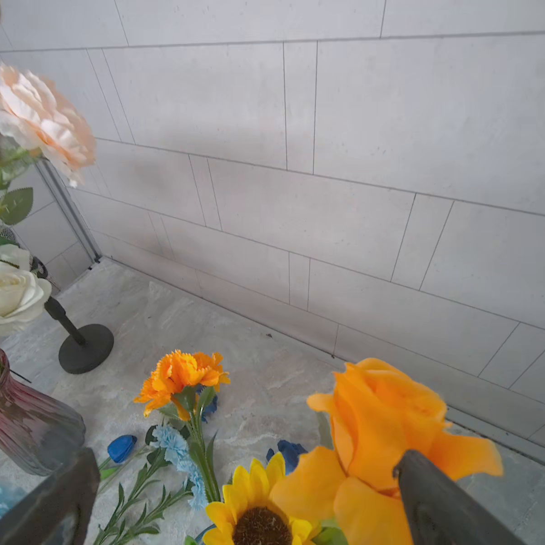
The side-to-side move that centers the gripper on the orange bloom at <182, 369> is fifty-five millimetres left.
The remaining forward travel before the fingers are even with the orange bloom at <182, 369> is one hundred twenty-seven millimetres.
